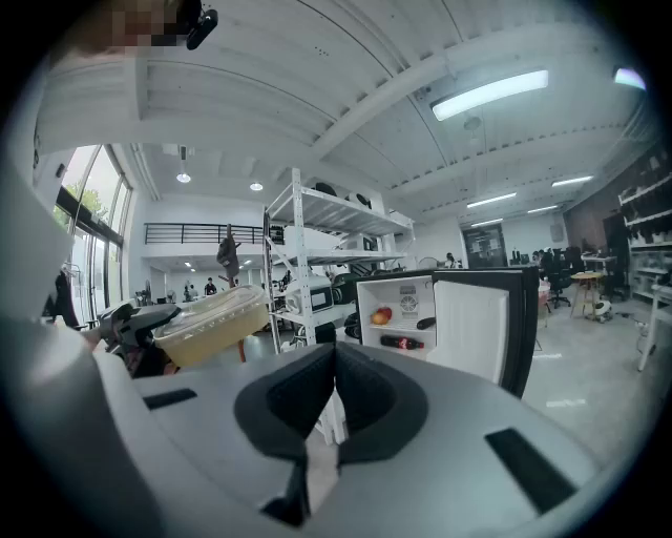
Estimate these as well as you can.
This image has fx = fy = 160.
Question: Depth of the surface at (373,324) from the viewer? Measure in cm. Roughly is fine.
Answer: Estimated at 80cm.

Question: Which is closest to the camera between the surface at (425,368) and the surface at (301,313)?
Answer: It looks like the surface at (425,368) is nearer.

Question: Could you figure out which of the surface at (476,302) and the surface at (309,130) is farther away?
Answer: The farther one is the surface at (309,130).

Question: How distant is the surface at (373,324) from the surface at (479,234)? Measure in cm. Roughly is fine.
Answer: Around 617cm.

